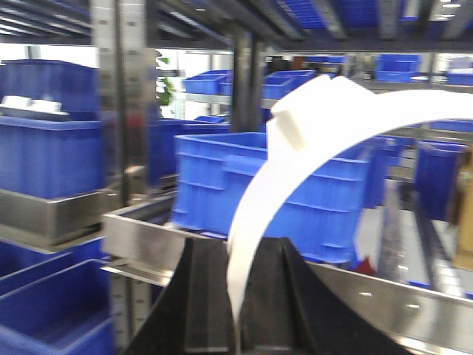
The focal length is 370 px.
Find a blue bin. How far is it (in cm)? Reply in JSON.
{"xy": [49, 159], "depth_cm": 73.3}
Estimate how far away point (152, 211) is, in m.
0.73
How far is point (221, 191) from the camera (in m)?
0.65
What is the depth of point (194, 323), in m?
0.08
